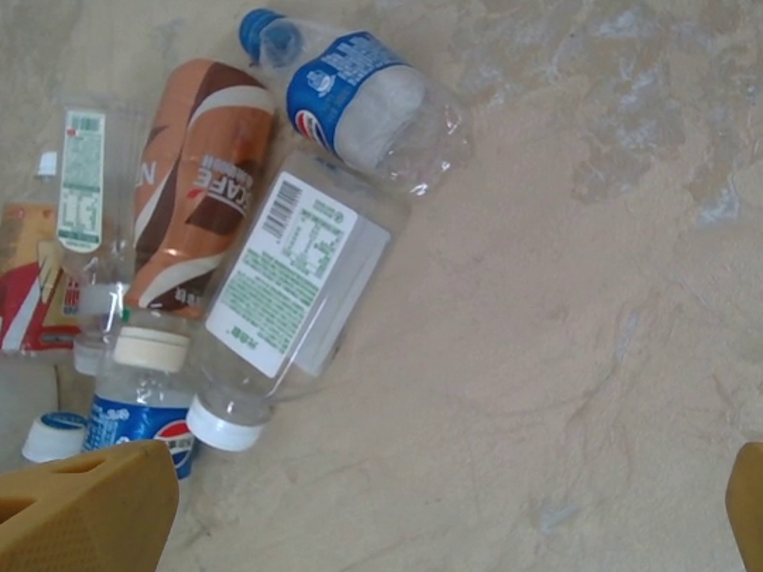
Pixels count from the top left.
Q: move needed by the fingertips to reach the blue-labelled bottle near (352,95), gripper frame
A: 2 inches left; 1 inch up; 8 inches forward
Q: gap between jaw tips and the brown bottle near (204,187)?
A: roughly 9 inches
